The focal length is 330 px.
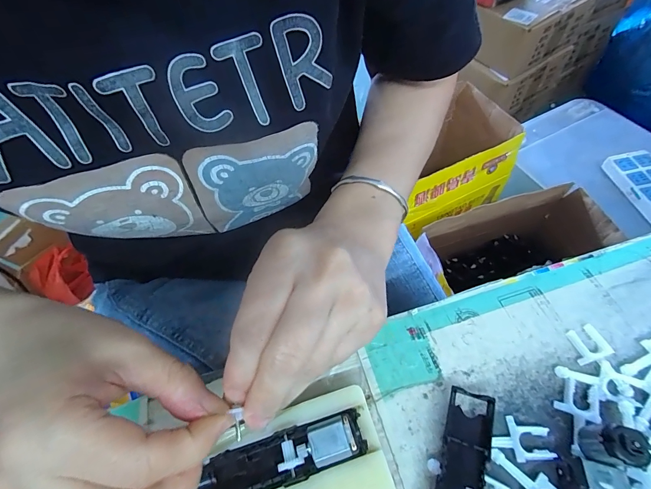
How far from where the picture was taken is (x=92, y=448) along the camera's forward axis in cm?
11.2

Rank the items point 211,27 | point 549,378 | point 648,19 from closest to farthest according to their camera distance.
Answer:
point 211,27 < point 549,378 < point 648,19

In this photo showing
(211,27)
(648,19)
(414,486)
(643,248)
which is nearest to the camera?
(211,27)

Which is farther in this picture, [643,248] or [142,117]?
[643,248]

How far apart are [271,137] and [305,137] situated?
0.022m

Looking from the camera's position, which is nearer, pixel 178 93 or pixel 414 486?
pixel 178 93

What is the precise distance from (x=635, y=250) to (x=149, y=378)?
318mm

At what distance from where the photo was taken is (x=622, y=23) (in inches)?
46.03

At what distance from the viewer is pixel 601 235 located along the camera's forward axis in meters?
0.577

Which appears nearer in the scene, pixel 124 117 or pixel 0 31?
pixel 0 31

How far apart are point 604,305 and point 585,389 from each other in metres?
0.061

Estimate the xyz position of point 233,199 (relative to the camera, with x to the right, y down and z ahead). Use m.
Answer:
(-0.059, -0.029, 0.215)

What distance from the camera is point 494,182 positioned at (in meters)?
0.790

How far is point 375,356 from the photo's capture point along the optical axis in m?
0.219

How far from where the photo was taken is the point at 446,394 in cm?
20.2

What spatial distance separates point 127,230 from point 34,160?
0.196 ft

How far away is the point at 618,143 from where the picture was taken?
77.1cm

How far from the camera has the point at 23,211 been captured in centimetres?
17.5

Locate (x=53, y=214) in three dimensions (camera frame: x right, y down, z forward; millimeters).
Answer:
(-148, -16, 181)

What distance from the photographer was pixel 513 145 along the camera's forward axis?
712mm

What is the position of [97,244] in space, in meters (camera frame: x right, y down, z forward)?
(-0.205, 0.000, 0.299)

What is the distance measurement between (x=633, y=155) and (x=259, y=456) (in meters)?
0.959

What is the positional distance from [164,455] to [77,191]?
139 mm
